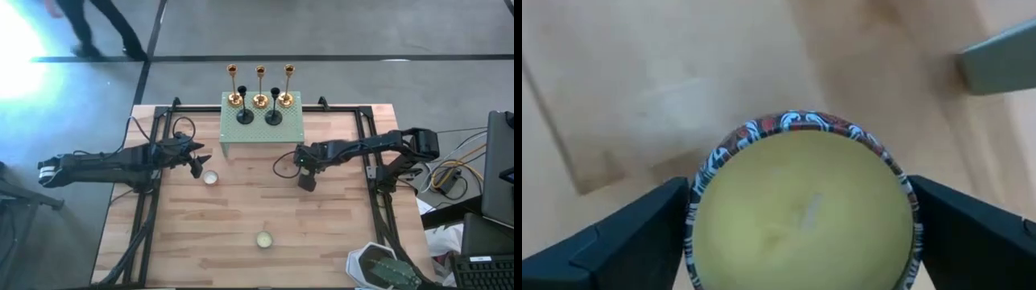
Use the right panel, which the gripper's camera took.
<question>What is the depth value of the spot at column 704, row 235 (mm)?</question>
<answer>Around 91 mm</answer>
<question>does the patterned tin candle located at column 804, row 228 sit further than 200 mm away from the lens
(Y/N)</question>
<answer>N</answer>
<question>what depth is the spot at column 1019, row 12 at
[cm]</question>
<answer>Around 12.1 cm</answer>
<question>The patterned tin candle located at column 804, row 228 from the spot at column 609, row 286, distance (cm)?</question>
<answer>Around 5.0 cm</answer>
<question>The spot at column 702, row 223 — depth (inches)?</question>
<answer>Around 3.5 in</answer>
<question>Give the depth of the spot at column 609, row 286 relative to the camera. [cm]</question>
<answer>Around 6.2 cm</answer>
